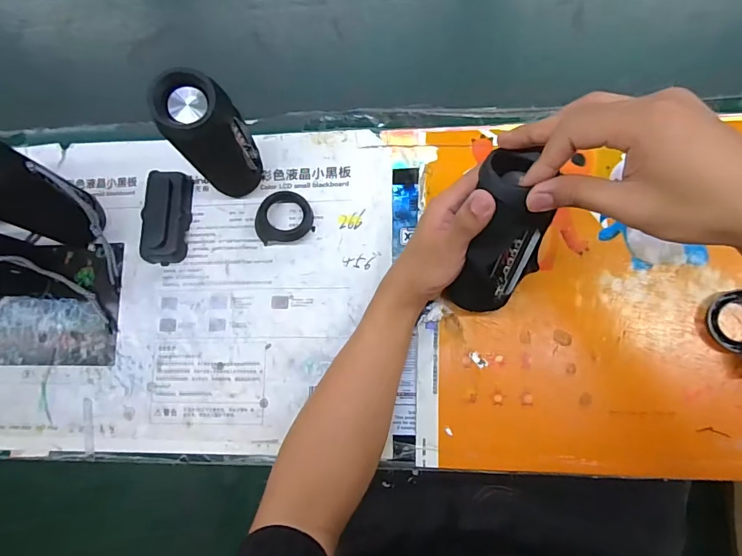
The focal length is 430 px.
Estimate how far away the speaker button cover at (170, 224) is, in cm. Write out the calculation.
Opposite edges: (169, 172), (164, 266)
Real size ≈ 10.9 cm
Size in the image = sqrt((169 - 164)^2 + (266 - 172)^2) = 94 px
Depth = focal length * real size / size in the image = 430 * 10.9 / 94 = 49.9 cm
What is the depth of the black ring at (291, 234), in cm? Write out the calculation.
Opposite edges: (254, 218), (314, 217)
Real size ≈ 6.7 cm
Size in the image = sqrt((314 - 254)^2 + (218 - 217)^2) = 60 px
Depth = focal length * real size / size in the image = 430 * 6.7 / 60 = 48.0 cm
